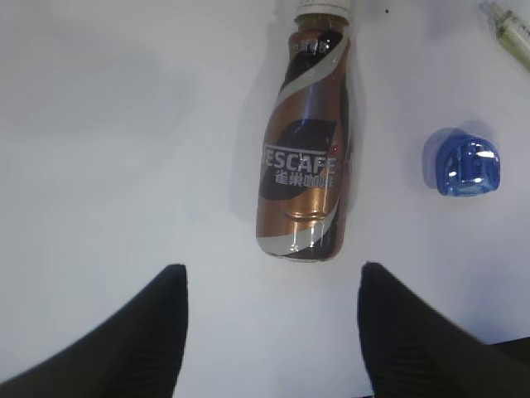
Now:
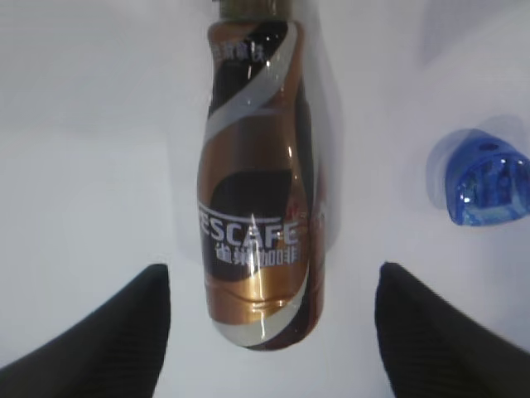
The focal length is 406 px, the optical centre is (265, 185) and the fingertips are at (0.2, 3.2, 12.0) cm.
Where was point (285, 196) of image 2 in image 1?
[330, 138]
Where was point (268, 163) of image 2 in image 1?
[321, 115]
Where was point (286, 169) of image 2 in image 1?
[332, 121]
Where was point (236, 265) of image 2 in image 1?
[290, 186]
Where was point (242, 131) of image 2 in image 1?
[306, 94]
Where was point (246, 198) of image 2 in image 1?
[304, 136]
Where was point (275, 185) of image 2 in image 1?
[324, 130]
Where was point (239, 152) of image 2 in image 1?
[303, 107]
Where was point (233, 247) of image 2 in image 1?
[290, 172]
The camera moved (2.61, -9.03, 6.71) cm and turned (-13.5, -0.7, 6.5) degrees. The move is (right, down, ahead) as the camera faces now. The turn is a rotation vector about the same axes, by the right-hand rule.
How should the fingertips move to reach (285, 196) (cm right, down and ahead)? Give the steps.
Same point in image 1: (330, 138)
Lens distortion: small
With the camera's turn undone = (330, 138) rotated by (13.5, 0.7, -6.5) degrees = (327, 28)
Disparity in y = 28 − 196 = -168 px
Pixels from centre = 28 − 185 = -157 px
Depth = (focal length × move down − pixels from centre × move ahead) ÷ disparity = (406 × (-9.03) − (-157) × 6.71) ÷ (-168) = (-3666.18 − (-1053.47)) ÷ (-168) = -2612.71 ÷ (-168) = 15.6 cm
Right of the camera = (x − centre x) × depth ÷ focal length = (285 − 265) × 15.6 ÷ 406 = 0.8 cm
Down from the camera = (y − centre y) × depth ÷ focal length = (196 − 185) × 15.6 ÷ 406 = 0.4 cm
Offset = (right, down, depth) − fingertips = (0.8, 0.4, 15.6) − (0.2, 3.2, 12.0) = (0.6, -2.8, 3.6) cm
Between the fingers? no
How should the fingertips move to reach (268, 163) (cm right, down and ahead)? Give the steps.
Same point in image 1: (321, 115)
Lens distortion: small
With the camera's turn undone = (321, 115) rotated by (13.5, 0.7, -6.5) degrees = (316, 3)
Disparity in y = 3 − 163 = -160 px
Pixels from centre = 3 − 185 = -182 px
Depth = (focal length × move down − pixels from centre × move ahead) ÷ disparity = (406 × (-9.03) − (-182) × 6.71) ÷ (-160) = (-3666.18 − (-1221.22)) ÷ (-160) = -2444.96 ÷ (-160) = 15.3 cm
Right of the camera = (x − centre x) × depth ÷ focal length = (268 − 265) × 15.3 ÷ 406 = 0.1 cm
Down from the camera = (y − centre y) × depth ÷ focal length = (163 − 185) × 15.3 ÷ 406 = -0.8 cm
Offset = (right, down, depth) − fingertips = (0.1, -0.8, 15.3) − (0.2, 3.2, 12.0) = (-0.1, -4.0, 3.3) cm
Between the fingers? no
